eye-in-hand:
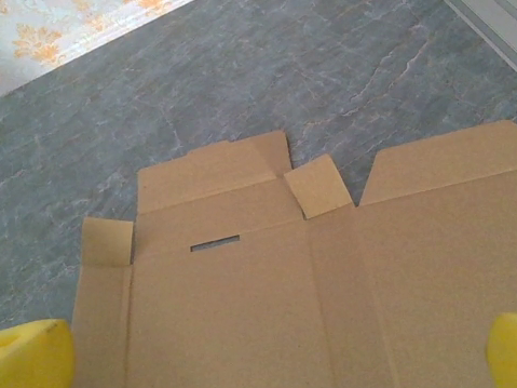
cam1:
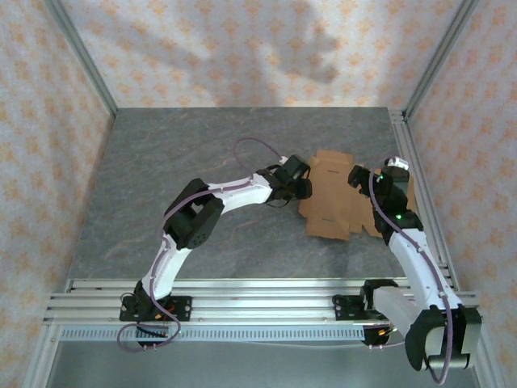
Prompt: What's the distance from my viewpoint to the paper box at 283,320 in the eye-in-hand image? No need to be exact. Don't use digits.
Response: Two hundred seventy-six millimetres.

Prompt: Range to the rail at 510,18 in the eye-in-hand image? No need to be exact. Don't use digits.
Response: Three hundred fifty-two millimetres.

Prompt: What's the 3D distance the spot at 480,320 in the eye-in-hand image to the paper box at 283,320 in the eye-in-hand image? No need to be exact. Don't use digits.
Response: One hundred eighteen millimetres.

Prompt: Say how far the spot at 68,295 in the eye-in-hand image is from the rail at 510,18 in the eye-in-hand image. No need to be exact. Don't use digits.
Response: Four hundred forty millimetres.

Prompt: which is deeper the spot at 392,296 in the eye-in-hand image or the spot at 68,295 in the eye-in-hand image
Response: The spot at 68,295 in the eye-in-hand image.

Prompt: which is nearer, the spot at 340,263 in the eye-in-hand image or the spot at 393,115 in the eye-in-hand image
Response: The spot at 340,263 in the eye-in-hand image.

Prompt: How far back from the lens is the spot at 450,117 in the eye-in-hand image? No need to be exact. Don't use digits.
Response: Three hundred five millimetres.

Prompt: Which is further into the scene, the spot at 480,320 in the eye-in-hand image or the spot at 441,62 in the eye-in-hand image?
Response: The spot at 441,62 in the eye-in-hand image.

